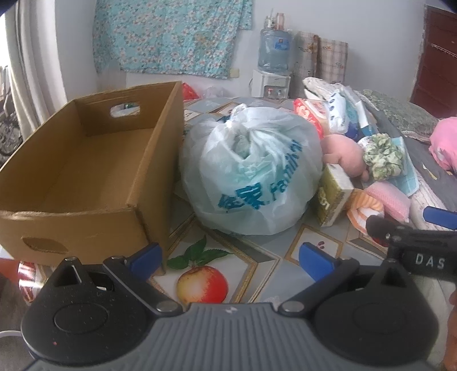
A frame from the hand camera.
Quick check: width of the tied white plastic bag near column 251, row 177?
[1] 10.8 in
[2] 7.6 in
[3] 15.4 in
[2]
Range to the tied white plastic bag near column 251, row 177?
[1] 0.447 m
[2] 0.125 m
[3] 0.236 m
[3]
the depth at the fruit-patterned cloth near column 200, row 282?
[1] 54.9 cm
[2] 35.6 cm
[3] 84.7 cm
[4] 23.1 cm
[4]
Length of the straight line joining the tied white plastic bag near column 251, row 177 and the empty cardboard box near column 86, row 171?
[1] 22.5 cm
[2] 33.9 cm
[2]
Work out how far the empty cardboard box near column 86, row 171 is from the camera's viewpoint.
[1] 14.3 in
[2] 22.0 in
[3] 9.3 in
[1]
